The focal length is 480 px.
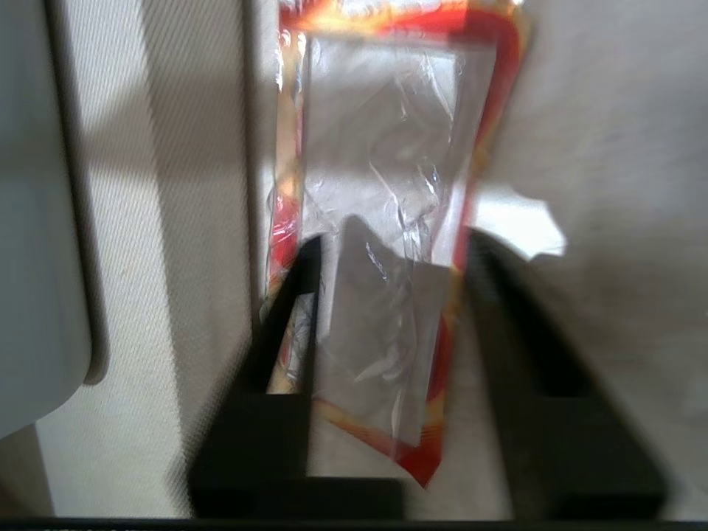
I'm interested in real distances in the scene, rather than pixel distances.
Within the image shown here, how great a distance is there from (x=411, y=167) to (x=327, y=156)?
0.026 metres

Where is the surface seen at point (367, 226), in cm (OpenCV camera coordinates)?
(0.4, -1.2, 14.5)

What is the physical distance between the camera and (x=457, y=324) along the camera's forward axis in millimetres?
144

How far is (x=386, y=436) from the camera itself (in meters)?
0.160

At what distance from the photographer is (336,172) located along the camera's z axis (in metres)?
0.145

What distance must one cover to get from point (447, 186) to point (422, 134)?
0.016m

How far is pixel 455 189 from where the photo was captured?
0.428 ft

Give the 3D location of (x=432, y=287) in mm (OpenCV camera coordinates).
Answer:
(23, 7, 143)

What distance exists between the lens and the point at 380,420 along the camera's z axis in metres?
0.160

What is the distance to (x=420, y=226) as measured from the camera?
139 millimetres

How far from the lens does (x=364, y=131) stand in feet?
0.450

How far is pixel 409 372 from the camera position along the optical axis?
5.98 inches

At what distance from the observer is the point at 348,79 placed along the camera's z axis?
0.444ft

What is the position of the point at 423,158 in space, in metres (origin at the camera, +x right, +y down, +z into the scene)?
(0.019, -0.029, 0.132)
